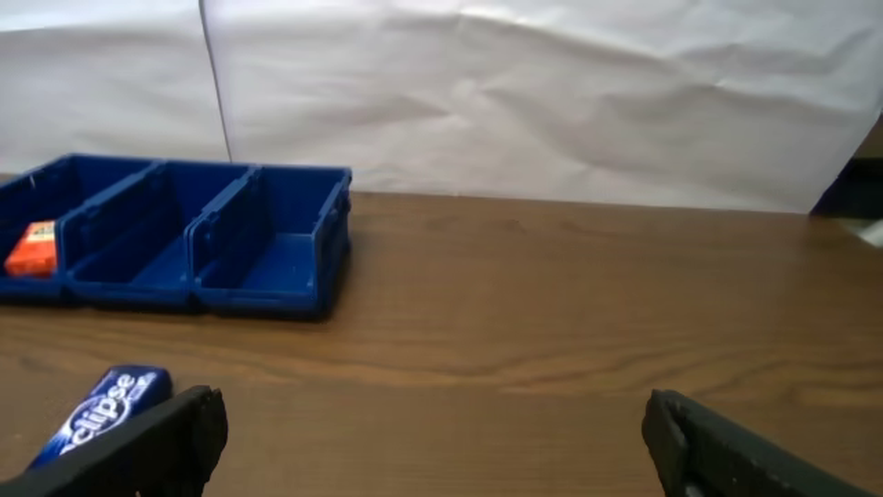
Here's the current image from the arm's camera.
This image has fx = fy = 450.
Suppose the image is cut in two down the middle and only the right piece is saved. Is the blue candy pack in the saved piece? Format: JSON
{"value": "no"}
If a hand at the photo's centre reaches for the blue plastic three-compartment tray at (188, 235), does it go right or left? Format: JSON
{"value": "left"}
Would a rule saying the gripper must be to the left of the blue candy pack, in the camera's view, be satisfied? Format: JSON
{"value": "no"}
